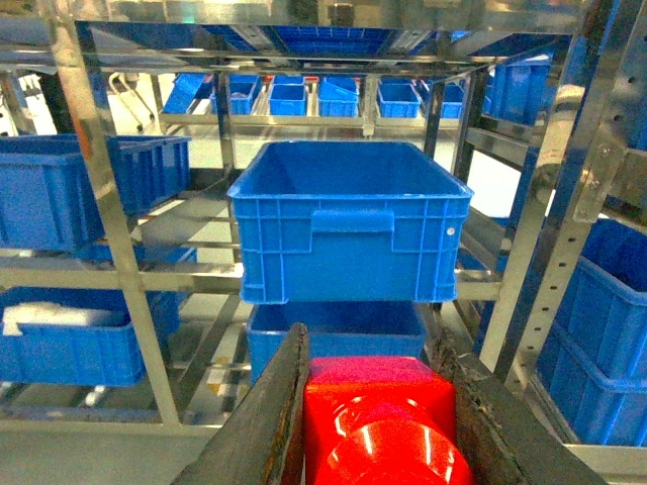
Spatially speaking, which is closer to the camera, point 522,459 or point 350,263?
point 522,459

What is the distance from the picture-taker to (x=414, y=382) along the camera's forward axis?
8.1 centimetres

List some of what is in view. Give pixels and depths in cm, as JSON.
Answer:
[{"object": "red block", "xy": [379, 424], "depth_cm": 7.0}]

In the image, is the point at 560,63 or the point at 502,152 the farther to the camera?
the point at 502,152

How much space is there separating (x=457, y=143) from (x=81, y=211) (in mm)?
997

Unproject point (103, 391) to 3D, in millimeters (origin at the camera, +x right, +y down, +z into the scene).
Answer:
(-559, 347, 1007)

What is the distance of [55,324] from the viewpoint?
941mm

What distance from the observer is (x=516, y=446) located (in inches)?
2.51

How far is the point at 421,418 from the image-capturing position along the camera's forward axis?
7.6cm

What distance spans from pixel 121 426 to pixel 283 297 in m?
0.626

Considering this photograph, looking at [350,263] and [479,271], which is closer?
[350,263]

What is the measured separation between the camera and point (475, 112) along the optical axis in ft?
3.800

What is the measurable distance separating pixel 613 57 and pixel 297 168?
56.5cm

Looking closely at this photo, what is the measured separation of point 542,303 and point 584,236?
0.147 metres

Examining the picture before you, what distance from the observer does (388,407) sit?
7.6cm

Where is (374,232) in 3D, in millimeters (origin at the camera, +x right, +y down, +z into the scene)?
(60, -25, 536)

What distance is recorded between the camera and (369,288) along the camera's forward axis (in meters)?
0.577

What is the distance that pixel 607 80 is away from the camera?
0.564 m
